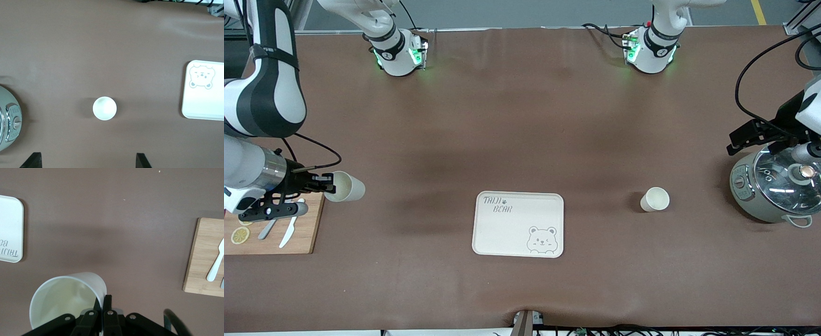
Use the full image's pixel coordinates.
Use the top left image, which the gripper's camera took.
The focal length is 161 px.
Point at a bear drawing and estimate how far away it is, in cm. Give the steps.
Position in the image: (202, 76)
Edge pixels: (190, 76), (212, 77)
Size in pixels = sqrt((212 - 190)^2 + (77 - 76)^2) = 22 px
Physical size: about 8.8 cm
Depth = focal length * physical size / size in pixels = 161 * 8.8 / 22 = 64.4 cm
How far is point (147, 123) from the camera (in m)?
0.615
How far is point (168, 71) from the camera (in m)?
0.605
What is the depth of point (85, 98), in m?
0.596
